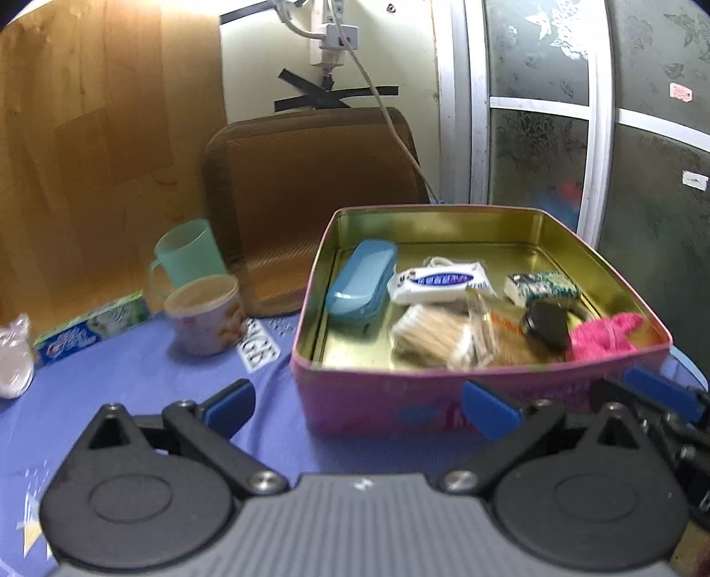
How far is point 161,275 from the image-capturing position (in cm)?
37.7

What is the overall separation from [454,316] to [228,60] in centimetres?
45.9

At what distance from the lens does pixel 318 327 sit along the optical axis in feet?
0.967

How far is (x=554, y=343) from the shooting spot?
8.67 inches

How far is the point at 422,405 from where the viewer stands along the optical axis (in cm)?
19.3

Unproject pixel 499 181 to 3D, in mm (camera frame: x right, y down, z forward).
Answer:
(270, -243, 583)

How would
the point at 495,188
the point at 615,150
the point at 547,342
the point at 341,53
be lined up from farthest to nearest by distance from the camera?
the point at 495,188 > the point at 341,53 > the point at 615,150 > the point at 547,342

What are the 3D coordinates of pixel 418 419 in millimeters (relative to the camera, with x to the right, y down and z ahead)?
(36, 74, 203)

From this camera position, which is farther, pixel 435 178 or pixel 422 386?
pixel 435 178

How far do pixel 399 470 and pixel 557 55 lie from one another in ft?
1.998

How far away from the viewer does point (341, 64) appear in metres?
0.416

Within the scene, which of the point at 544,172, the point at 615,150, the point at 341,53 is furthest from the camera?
the point at 544,172

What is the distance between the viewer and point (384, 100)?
0.511 meters

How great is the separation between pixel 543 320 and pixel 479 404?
160 millimetres

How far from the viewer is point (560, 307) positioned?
0.895 ft

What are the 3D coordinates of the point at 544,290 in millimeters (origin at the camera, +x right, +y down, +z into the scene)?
(186, -15, 304)

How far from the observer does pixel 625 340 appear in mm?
210

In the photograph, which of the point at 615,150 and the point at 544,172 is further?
the point at 544,172

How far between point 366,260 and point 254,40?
380 mm

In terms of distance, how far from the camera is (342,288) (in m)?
0.323

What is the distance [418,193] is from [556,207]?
0.252 meters

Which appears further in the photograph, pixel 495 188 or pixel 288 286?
pixel 495 188

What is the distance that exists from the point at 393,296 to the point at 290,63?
1.297ft
